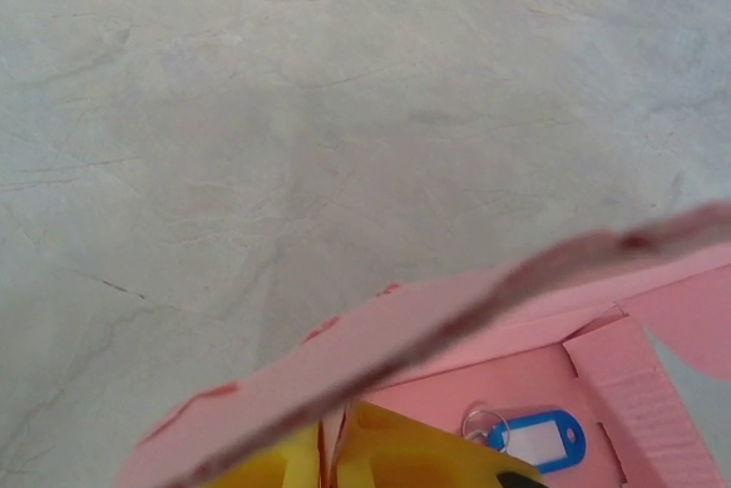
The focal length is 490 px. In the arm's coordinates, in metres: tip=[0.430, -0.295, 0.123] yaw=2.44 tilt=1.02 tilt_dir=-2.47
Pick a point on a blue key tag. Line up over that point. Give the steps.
Blue key tag: at (539, 434)
Where the gripper would land: (241, 474)
Gap right in the image ≈ 0.125 m
Gap up in the image ≈ 0.016 m
Image right, in the arm's axes = (cos(yaw), sin(yaw)) = (cos(2.44), sin(2.44)) = (-0.764, 0.645)
Image up, in the arm's axes = (-sin(yaw), cos(yaw)) = (-0.645, -0.764)
Move = gap right · image right + gap up · image up = 0.125 · (-0.764, 0.645) + 0.016 · (-0.645, -0.764) = (-0.106, 0.068) m
New position = tip + move = (0.430, -0.295) + (-0.106, 0.068) = (0.324, -0.227) m
Distance to move = √((-0.106)² + 0.068²) = 0.126 m
Already lined up (within 0.02 m)? 0.126 ≥ 0.02, so no
